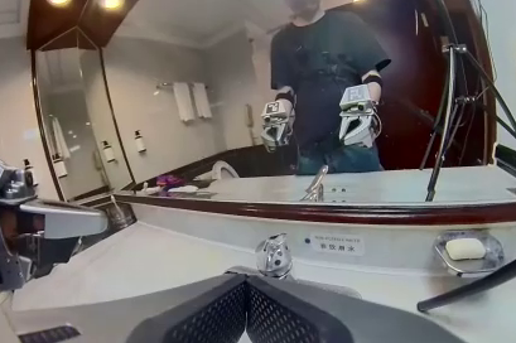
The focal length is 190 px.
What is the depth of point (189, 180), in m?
1.530
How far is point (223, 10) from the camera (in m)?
1.460
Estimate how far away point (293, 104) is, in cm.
83.8
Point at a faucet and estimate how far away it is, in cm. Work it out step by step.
Pixel: (274, 256)
Endpoints: (257, 257), (291, 255)
Size in the image = √((291 - 257)² + (257 - 255)²) = 34 px
Real size ≈ 5.2 cm
Depth = focal length × real size / size in the image = 190 × 5.2 / 34 = 29.1 cm
